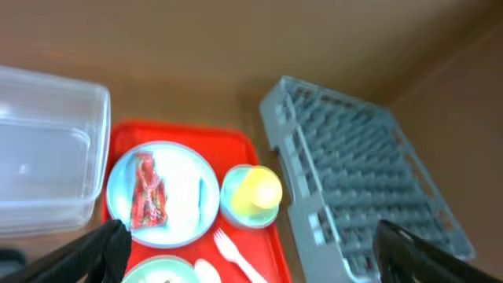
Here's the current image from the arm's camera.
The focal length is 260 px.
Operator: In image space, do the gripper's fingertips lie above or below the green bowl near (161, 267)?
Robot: Above.
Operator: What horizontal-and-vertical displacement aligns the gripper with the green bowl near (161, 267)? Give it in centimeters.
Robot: Left by 12cm and down by 24cm.
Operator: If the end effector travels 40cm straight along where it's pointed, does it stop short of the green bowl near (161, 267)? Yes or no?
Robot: No.
